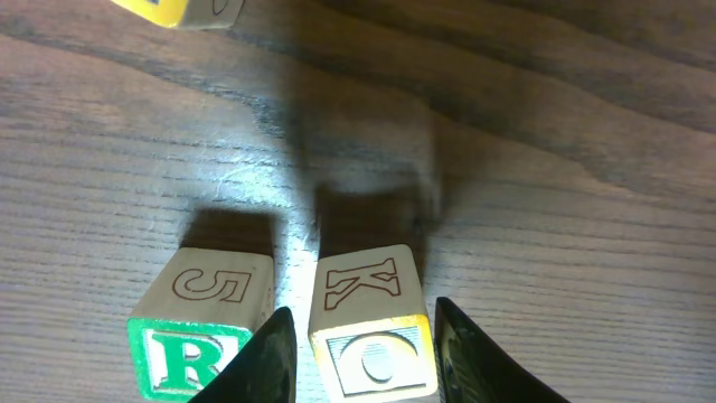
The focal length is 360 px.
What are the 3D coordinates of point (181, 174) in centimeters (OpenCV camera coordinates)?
(-4.8, -0.7, 10.1)

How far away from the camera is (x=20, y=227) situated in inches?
4.25

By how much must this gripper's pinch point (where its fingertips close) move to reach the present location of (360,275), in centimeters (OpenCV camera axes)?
(0.2, -1.4, 0.6)

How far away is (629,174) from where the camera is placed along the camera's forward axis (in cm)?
10.2

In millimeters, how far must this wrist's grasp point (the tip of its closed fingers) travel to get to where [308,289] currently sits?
29

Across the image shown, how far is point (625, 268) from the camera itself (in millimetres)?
117

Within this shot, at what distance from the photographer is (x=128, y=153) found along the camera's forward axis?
0.323 feet

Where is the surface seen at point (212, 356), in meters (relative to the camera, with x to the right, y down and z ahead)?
(-0.035, 0.039, 0.090)

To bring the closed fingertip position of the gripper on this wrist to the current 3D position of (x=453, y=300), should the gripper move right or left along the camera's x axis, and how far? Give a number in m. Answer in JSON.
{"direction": "right", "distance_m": 0.033}

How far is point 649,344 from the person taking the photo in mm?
131

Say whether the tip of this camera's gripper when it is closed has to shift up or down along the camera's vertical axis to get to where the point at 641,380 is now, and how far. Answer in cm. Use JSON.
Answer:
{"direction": "down", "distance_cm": 3.5}

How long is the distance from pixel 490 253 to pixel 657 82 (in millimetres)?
62

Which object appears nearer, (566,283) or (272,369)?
(272,369)

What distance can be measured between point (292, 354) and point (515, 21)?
0.096 metres

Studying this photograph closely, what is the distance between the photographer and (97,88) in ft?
0.299

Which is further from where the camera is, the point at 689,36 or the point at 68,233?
the point at 68,233

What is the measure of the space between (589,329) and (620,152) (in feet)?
0.218

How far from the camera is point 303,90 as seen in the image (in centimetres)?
9.2

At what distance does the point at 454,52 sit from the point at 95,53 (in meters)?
0.087

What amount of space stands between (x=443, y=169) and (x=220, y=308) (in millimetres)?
69

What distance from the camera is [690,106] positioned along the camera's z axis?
0.310 ft

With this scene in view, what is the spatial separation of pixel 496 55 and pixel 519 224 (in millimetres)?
50

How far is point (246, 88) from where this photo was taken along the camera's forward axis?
91 millimetres

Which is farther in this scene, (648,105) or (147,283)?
(147,283)

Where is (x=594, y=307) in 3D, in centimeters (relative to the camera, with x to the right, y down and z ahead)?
(8.2, 3.7, 12.3)

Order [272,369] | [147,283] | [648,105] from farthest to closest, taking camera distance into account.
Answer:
[147,283] > [648,105] > [272,369]

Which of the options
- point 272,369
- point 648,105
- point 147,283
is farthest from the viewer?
point 147,283
